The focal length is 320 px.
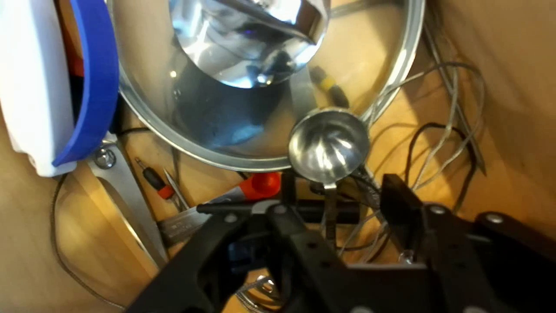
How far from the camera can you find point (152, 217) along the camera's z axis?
207mm

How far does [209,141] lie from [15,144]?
0.10 metres

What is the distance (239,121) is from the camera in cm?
19.0

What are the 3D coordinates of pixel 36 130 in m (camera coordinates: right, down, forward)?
(-0.128, -0.014, 0.168)

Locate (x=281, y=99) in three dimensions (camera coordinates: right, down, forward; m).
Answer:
(0.001, -0.035, 0.189)

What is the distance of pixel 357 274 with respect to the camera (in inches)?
3.32

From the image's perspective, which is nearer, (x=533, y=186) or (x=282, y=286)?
(x=282, y=286)

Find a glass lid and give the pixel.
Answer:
(260, 164)

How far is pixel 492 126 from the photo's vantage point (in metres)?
0.19

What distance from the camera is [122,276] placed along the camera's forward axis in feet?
0.67

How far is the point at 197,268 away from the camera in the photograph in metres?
0.09

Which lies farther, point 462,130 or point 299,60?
point 462,130

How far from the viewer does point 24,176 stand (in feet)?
0.57

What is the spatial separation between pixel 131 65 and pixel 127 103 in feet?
0.08

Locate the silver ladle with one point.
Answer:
[329,145]

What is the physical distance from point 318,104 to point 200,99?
0.07m

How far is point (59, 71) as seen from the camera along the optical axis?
0.17 m

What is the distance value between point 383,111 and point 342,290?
13.1 centimetres

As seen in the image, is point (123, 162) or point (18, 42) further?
point (123, 162)
